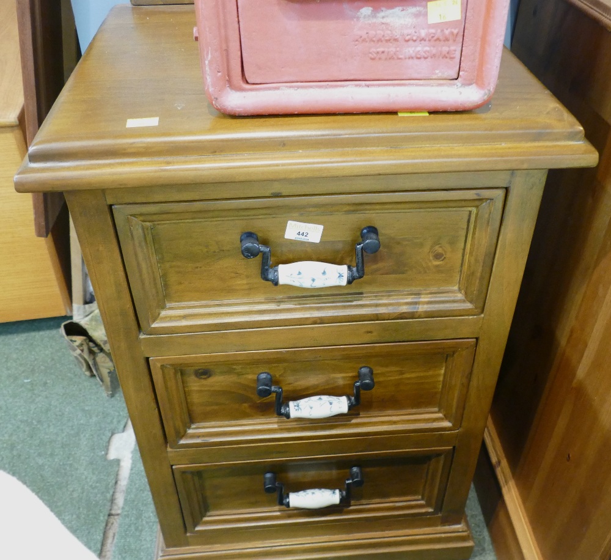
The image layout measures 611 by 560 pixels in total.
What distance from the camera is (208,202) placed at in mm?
573

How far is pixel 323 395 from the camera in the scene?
77 cm

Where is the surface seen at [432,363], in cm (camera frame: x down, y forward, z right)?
(11, 76, 17)

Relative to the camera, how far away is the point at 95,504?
109cm

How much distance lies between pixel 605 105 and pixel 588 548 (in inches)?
22.8

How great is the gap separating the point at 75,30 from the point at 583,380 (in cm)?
103

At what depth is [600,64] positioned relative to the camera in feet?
2.25

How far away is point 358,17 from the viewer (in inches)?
20.9

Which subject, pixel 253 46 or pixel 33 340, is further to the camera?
pixel 33 340

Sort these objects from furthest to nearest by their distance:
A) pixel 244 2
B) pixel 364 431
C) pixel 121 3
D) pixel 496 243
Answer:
pixel 121 3, pixel 364 431, pixel 496 243, pixel 244 2

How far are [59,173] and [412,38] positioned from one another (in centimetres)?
37

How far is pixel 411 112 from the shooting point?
583 millimetres

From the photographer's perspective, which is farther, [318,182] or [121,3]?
[121,3]

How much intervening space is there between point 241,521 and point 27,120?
0.76 m

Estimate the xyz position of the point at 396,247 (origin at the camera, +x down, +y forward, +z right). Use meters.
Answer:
(-0.04, 0.63, 0.10)

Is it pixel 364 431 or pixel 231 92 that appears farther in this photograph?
pixel 364 431

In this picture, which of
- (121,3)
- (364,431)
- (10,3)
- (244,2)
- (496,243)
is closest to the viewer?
(244,2)

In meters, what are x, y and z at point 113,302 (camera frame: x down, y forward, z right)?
(0.03, 0.64, -0.22)

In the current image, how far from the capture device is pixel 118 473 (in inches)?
45.1

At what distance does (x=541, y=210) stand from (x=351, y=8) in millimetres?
496

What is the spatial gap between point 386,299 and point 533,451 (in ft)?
1.50

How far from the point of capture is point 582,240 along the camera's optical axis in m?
0.75

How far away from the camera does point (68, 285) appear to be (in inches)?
55.5
